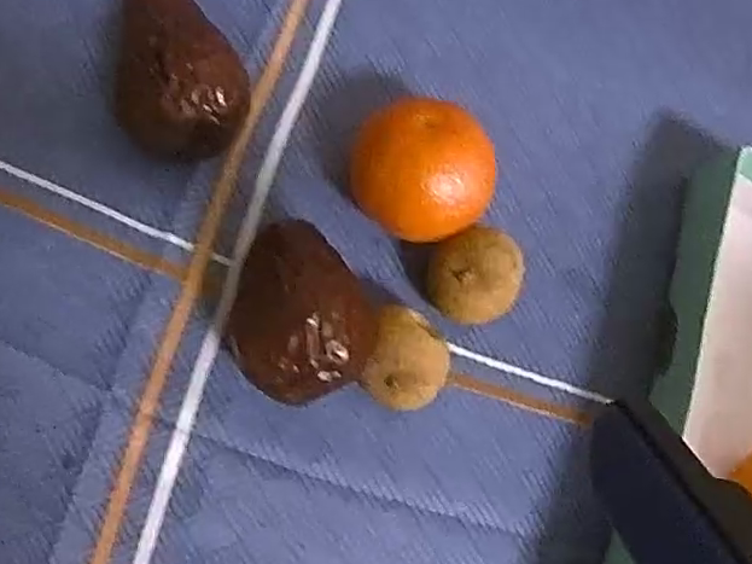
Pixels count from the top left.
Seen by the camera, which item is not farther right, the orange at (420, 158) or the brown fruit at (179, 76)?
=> the brown fruit
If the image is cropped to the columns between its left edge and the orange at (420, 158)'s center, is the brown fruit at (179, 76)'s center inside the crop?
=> yes
